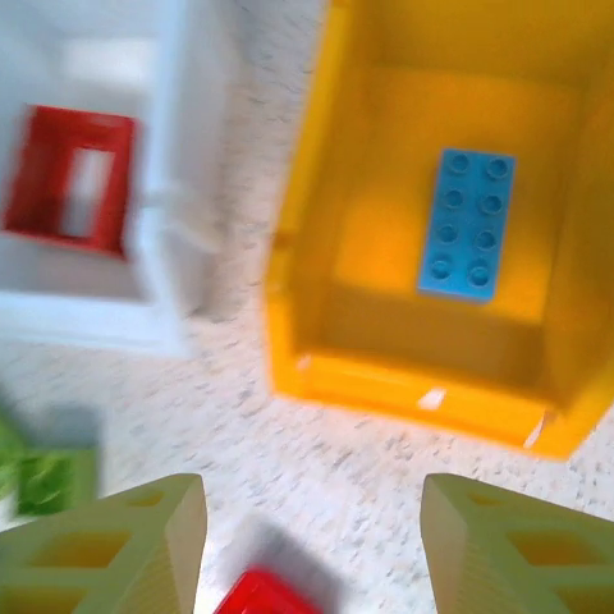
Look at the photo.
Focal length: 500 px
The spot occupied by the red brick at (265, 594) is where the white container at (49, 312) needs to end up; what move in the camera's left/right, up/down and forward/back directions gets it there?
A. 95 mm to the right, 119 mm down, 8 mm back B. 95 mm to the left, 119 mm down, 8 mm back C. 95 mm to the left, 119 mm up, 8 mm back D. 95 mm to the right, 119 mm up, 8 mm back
A. 95 mm to the right, 119 mm down, 8 mm back
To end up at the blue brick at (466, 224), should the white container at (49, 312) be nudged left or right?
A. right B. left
A. right
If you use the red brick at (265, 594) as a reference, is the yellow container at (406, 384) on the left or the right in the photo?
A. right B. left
A. right
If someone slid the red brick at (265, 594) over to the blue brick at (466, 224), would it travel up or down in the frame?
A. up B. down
A. up
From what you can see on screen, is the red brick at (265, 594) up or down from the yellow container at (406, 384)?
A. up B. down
B. down
